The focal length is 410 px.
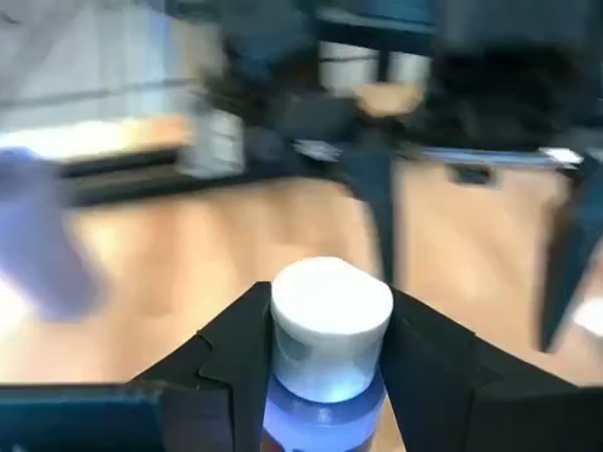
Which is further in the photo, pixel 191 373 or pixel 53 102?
pixel 53 102

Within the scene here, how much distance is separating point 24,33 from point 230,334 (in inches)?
165.99

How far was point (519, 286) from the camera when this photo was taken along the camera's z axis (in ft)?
1.105

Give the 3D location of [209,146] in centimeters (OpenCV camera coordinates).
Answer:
(-10.5, -9.0, 45.8)

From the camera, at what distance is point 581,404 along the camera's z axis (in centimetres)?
4.1

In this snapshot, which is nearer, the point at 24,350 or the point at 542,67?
the point at 542,67

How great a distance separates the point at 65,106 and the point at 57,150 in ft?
7.416

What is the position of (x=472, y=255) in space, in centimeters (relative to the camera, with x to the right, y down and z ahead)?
(15.0, 2.6, 36.2)

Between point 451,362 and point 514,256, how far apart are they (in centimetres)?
33.6

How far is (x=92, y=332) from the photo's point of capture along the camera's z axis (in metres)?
0.316

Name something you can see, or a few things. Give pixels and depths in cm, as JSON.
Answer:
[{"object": "purple bottle", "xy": [327, 345], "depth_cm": 8.4}]

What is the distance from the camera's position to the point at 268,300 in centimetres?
9.4

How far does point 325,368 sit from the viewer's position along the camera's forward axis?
0.087 m

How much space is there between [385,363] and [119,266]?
327 mm

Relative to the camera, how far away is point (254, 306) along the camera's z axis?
0.293 feet

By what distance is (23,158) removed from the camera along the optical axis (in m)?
0.271

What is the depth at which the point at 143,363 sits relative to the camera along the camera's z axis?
296 mm

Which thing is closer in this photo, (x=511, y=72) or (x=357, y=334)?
(x=357, y=334)
